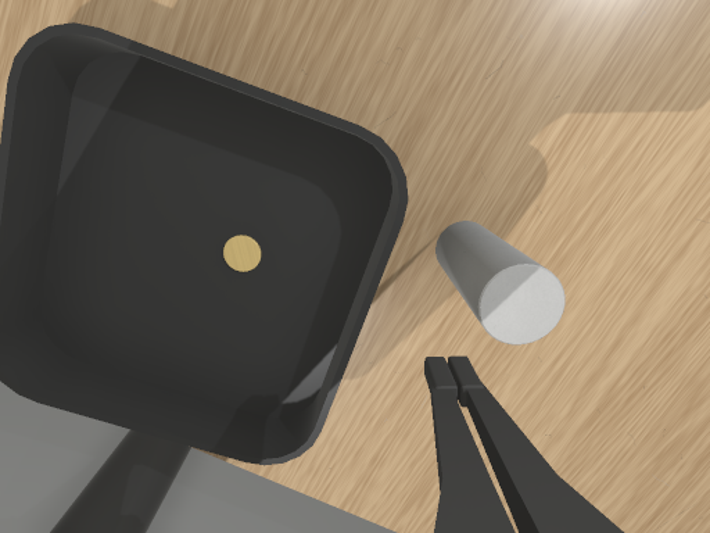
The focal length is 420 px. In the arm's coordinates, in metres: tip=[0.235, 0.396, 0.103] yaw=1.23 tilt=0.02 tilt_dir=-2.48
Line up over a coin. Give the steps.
Coin: at (241, 253)
Where the gripper would land: (408, 272)
Offset right in the image ≈ -0.088 m
Offset up in the image ≈ 0.014 m
Image right, in the arm's axes = (cos(yaw), sin(yaw)) = (cos(1.23), sin(1.23)) = (0.334, 0.942)
Image up, in the arm's axes = (-sin(yaw), cos(yaw)) = (-0.942, 0.334)
Move = offset right × image right + offset up × image up = -0.088 × (0.334, 0.942) + 0.014 × (-0.942, 0.334) = (-0.043, -0.078) m
Goal = tip + move = (0.235, 0.396) + (-0.043, -0.078) = (0.192, 0.318) m
Length of the move = √((-0.043)² + (-0.078)²) = 0.089 m
Lined up before moving (within 0.02 m)? 0.089 ≥ 0.02, so no
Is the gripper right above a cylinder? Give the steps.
Cylinder: at (501, 283)
Where the gripper would land: (408, 272)
Offset right in the image ≈ 0.022 m
Offset up in the image ≈ 0.021 m, after correcting for the viewing angle (in raw pixels, the point is below the landing spot)
Image right, in the arm's axes = (cos(yaw), sin(yaw)) = (cos(1.23), sin(1.23)) = (0.334, 0.942)
Image up, in the arm's axes = (-sin(yaw), cos(yaw)) = (-0.942, 0.334)
Move = offset right × image right + offset up × image up = 0.022 × (0.334, 0.942) + 0.021 × (-0.942, 0.334) = (-0.012, 0.028) m
Goal = tip + move = (0.235, 0.396) + (-0.012, 0.028) = (0.223, 0.424) m
Length of the move = √((-0.012)² + 0.028²) = 0.030 m
Lined up (within 0.02 m)? 0.030 ≥ 0.02, so no
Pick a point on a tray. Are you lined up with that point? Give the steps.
Tray: at (154, 232)
Where the gripper would land: (408, 272)
Offset right in the image ≈ -0.133 m
Offset up in the image ≈ 0.026 m
Image right, in the arm's axes = (cos(yaw), sin(yaw)) = (cos(1.23), sin(1.23)) = (0.334, 0.942)
Image up, in the arm's axes = (-sin(yaw), cos(yaw)) = (-0.942, 0.334)
Move = offset right × image right + offset up × image up = -0.133 × (0.334, 0.942) + 0.026 × (-0.942, 0.334) = (-0.069, -0.117) m
Goal = tip + move = (0.235, 0.396) + (-0.069, -0.117) = (0.166, 0.279) m
Length of the move = √((-0.069)² + (-0.117)²) = 0.136 m
Lined up (within 0.02 m)? 0.136 ≥ 0.02, so no
